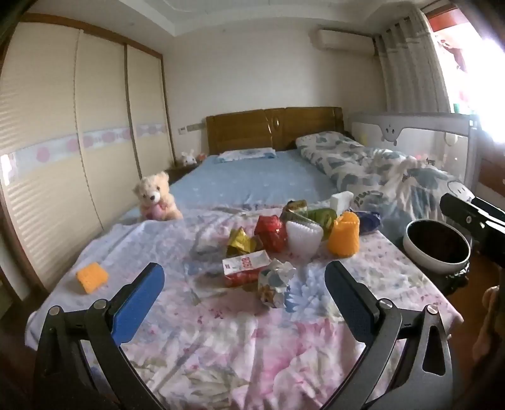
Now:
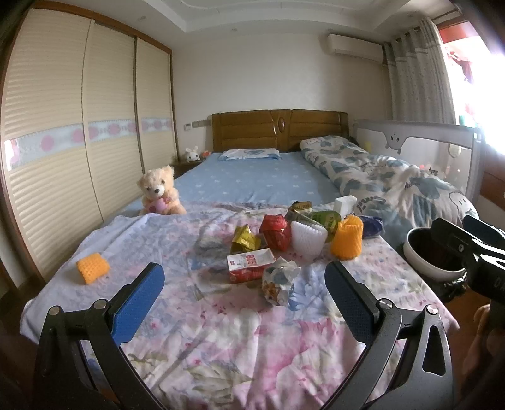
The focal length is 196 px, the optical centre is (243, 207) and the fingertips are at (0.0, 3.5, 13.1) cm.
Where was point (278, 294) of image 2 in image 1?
[273, 296]
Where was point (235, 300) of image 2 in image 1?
[232, 304]
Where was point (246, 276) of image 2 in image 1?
[241, 279]
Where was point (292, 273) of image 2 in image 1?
[287, 275]
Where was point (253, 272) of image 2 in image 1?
[249, 275]
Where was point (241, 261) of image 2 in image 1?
[236, 264]
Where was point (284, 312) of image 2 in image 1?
[281, 314]
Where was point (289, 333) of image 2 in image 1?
[286, 335]
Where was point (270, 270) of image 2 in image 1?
[265, 273]
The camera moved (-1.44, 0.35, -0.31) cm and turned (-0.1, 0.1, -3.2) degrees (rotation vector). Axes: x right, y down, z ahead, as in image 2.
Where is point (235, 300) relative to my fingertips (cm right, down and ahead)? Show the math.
Match in image 1: (232, 304)
Lens distortion: small
With the camera's turn undone = (232, 304) rotated by (0.1, -0.1, 3.2) degrees = (226, 303)
Shift in x = 226 - 235 = -9 px, too small to triangulate
Estimated depth: about 28.6 cm
Right of the camera: about -1.2 cm
Down from the camera: about 14.9 cm
From the fingertips = (right, down, depth) - fingertips = (-1.2, 14.9, 28.6) - (0.0, 3.5, 13.1) = (-1.2, 11.4, 15.5) cm
Between the fingers? no
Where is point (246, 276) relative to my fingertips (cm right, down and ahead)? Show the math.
Match in image 1: (241, 279)
Lens distortion: small
With the camera's turn undone = (241, 279) rotated by (0.1, -0.1, 3.2) degrees = (237, 278)
Shift in x = 237 - 246 = -9 px, too small to triangulate
Estimated depth: about 32.3 cm
Right of the camera: about 0.5 cm
Down from the camera: about 12.0 cm
From the fingertips = (right, down, depth) - fingertips = (0.5, 12.0, 32.3) - (0.0, 3.5, 13.1) = (0.5, 8.5, 19.2) cm
Between the fingers? no
